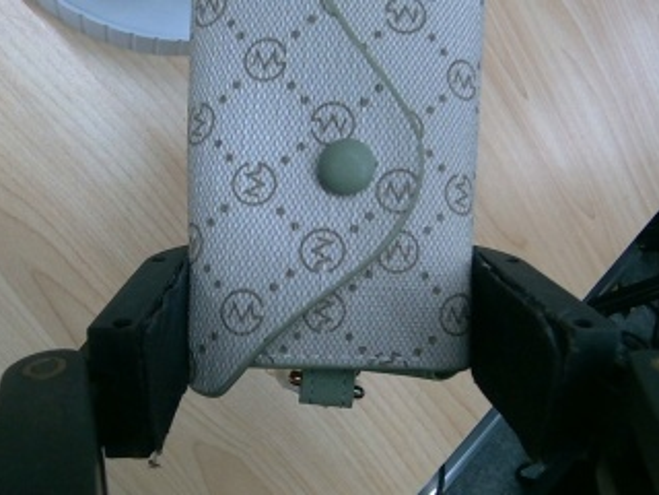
- Do you know how wide the smooth matt snap button near column 349, row 161 is in centimeters? Just the number.
= 1.0
- Estimate depth: the grey pouch near column 336, row 83. Report lengths in centimeters. Just the number.
= 8.2
- I'd like the distance from the camera to the smooth matt snap button near column 349, row 161. Report lengths in centimeters. Just the number.
= 8.1
